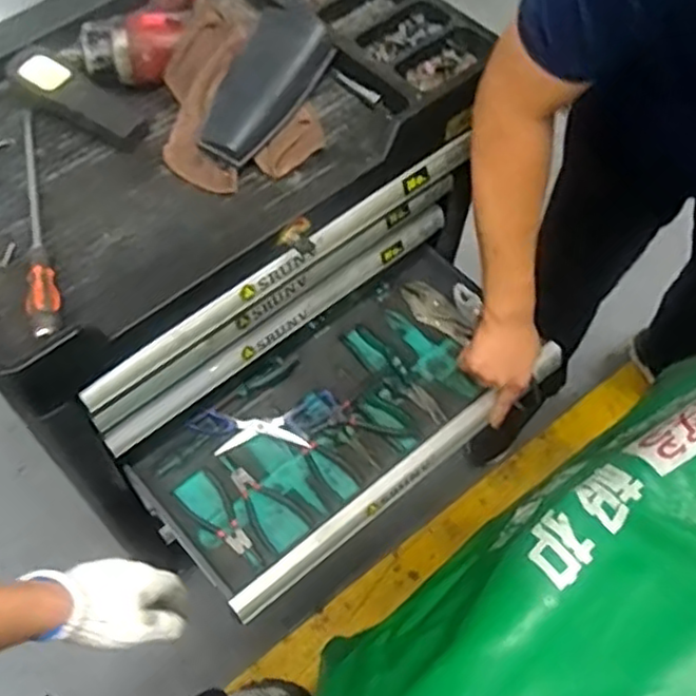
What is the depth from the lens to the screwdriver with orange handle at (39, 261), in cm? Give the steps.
Edges: (32, 111), (38, 337)
Real size across the view ≈ 24.8 cm
Size in the image = √((38 - 32)² + (337 - 111)²) = 226 px
Focal length ≈ 710 px
Depth = focal length × real size / size in the image = 710 × 24.8 / 226 = 77.9 cm
